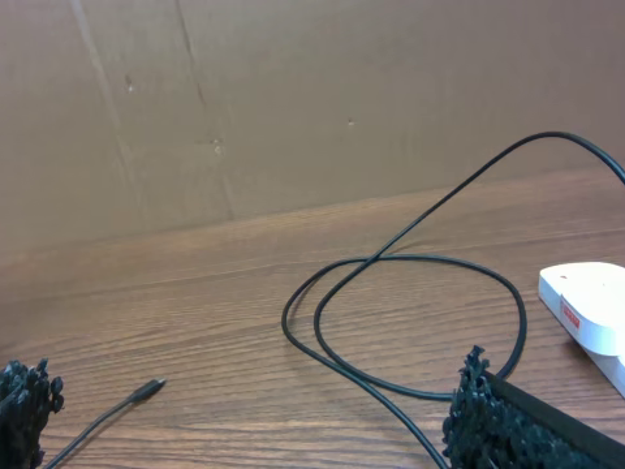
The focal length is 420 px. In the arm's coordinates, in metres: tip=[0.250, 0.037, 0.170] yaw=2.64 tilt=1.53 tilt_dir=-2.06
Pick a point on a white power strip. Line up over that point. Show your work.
White power strip: pixel (613, 314)
Where the gripper would land: below the picture
Gap right in the picture ≈ 0.196 m
Gap up in the picture ≈ 0.139 m
Picture right, in the arm's axes = (cos(yaw), sin(yaw)) = (cos(2.64), sin(2.64)) = (-0.877, 0.481)
Picture up, in the arm's axes = (-sin(yaw), cos(yaw)) = (-0.481, -0.877)
Move = gap right × picture right + gap up × picture up = 0.196 × (-0.877, 0.481) + 0.139 × (-0.481, -0.877) = (-0.239, -0.028) m
New position = tip + move = (0.250, 0.037) + (-0.239, -0.028) = (0.011, 0.009) m
Length of the move = √((-0.239)² + (-0.028)²) = 0.241 m
Lined up already (within 0.02 m)? 0.241 ≥ 0.02, so no
